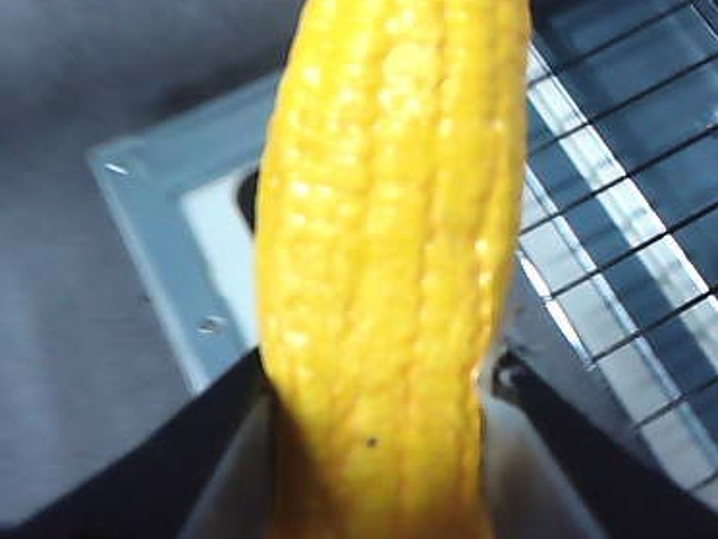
> From where the camera is, is the corn at (386, 263) the more distant one compared to the surface at (109, 356)?
no
> The surface at (109, 356) and the corn at (386, 263): distance? A rough figure will do.
about 0.26 m
> Depth of the surface at (545, 134) from the viewer? A rough figure will do.
about 0.37 m
